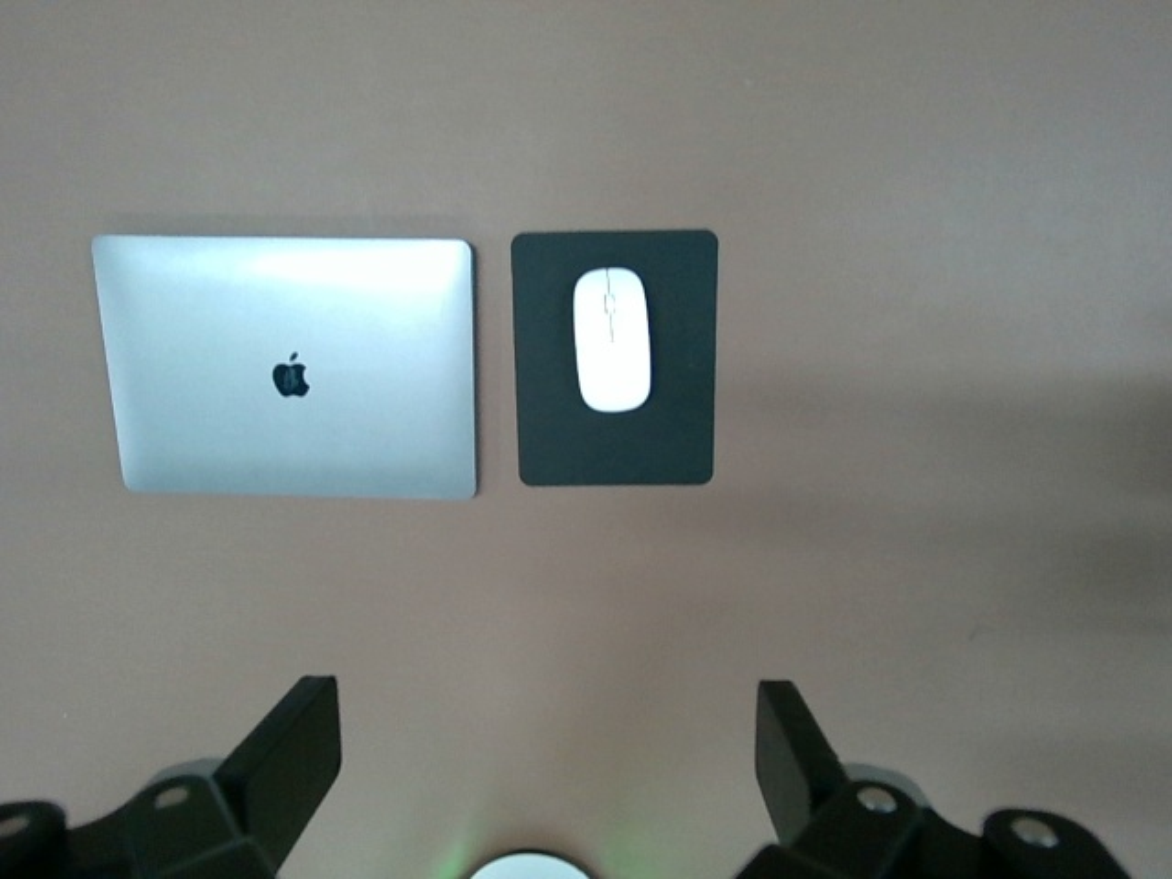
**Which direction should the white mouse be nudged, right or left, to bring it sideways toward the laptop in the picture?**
left

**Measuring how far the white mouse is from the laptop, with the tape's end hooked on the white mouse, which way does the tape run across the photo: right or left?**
left

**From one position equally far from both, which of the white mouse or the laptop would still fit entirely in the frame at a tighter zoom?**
the white mouse

